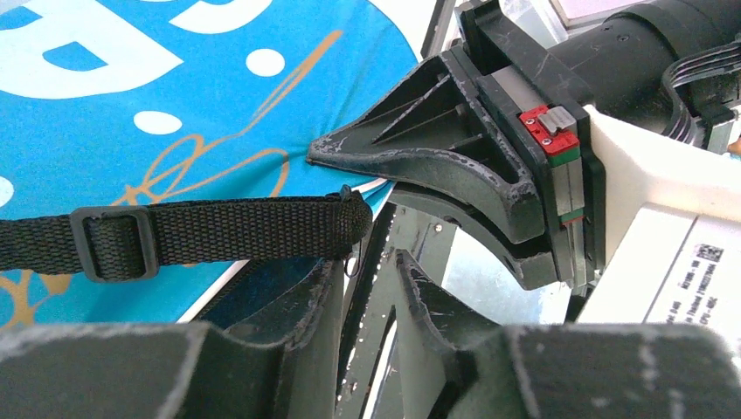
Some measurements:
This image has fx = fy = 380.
hand lateral shift for the strap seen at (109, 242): left 7 centimetres
